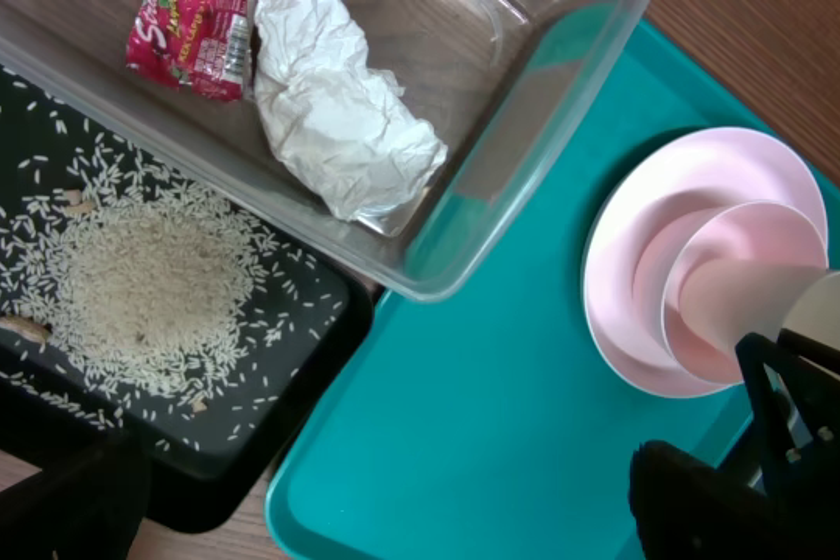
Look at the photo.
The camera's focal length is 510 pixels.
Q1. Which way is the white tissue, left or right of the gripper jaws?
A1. left

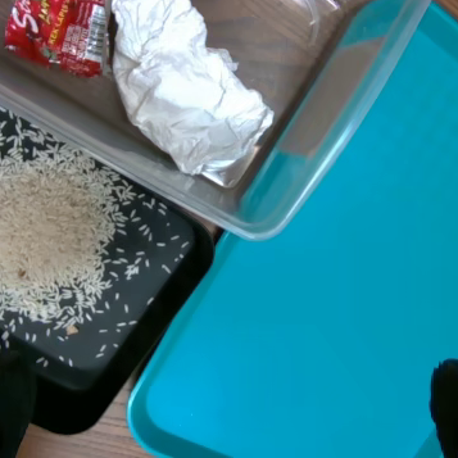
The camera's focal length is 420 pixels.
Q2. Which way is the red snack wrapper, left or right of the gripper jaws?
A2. left

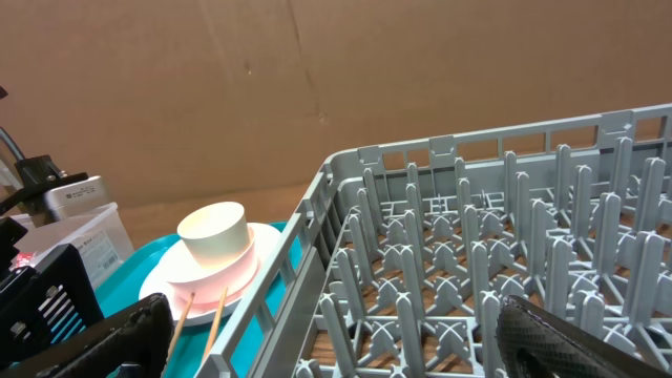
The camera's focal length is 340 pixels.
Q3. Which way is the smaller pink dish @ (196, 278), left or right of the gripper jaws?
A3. left

